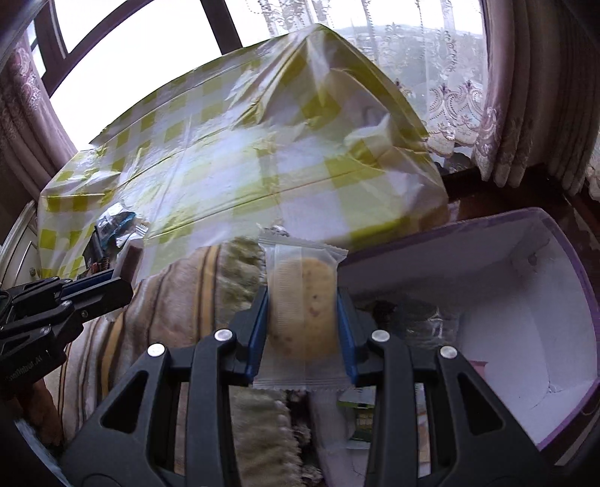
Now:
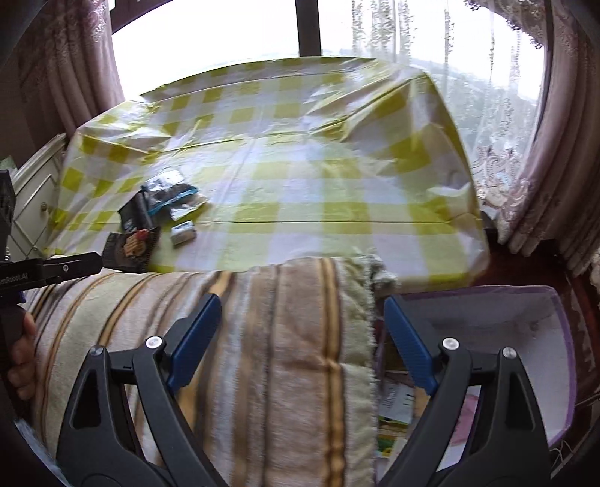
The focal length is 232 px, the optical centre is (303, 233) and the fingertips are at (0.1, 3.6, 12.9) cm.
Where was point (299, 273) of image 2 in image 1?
[181, 265]
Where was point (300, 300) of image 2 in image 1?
[176, 292]
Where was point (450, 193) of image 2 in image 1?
[369, 133]
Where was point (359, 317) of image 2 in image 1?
[242, 298]
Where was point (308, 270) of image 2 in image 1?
[190, 260]
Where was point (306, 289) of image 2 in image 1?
[183, 280]
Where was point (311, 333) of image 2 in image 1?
[180, 324]
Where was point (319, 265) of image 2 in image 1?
[204, 252]
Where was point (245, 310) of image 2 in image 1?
[138, 311]
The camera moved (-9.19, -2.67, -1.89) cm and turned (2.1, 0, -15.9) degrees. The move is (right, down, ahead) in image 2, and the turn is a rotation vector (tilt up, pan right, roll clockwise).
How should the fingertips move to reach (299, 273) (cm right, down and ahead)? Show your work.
Match in image 1: (181, 265)
Lens distortion: too large to triangulate
Estimated depth: about 17.3 cm
Right of the camera = (x - centre x) * depth / focal length = (299 - 303) * 17.3 / 232 = -0.3 cm
Down from the camera = (y - centre y) * depth / focal length = (273 - 233) * 17.3 / 232 = 3.0 cm
Offset = (right, down, depth) - fingertips = (-0.3, 3.0, 17.3) - (0.1, 3.6, 12.9) = (-0.4, -0.6, 4.4) cm
Between the fingers? no
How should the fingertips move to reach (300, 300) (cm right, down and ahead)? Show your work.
Match in image 1: (176, 292)
Lens distortion: too large to triangulate
Estimated depth: about 15.3 cm
Right of the camera: about -0.2 cm
Down from the camera: about 4.6 cm
Offset = (right, down, depth) - fingertips = (-0.2, 4.6, 15.3) - (0.1, 3.6, 12.9) = (-0.3, 1.0, 2.4) cm
Between the fingers? no
